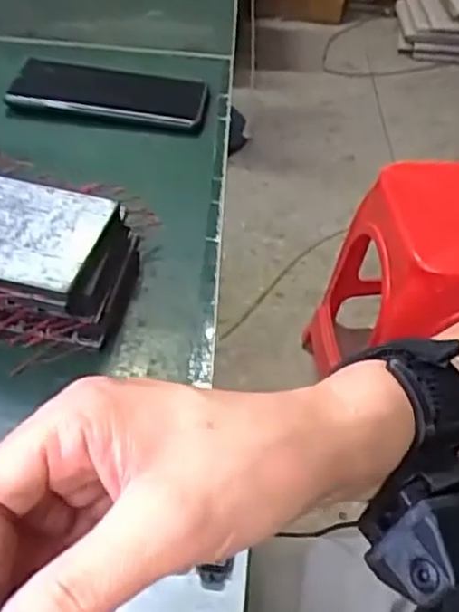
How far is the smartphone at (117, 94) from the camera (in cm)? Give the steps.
Edge pixels: (11, 82), (205, 109)
Physical span across the line of sight: about 17.0 cm
Span in pixels = sqrt((205 - 11)^2 + (109 - 82)^2) = 196 px
Focal length: about 690 px
Distance from the camera = focal length * physical span / span in pixels = 690 * 17.0 / 196 = 59.8 cm
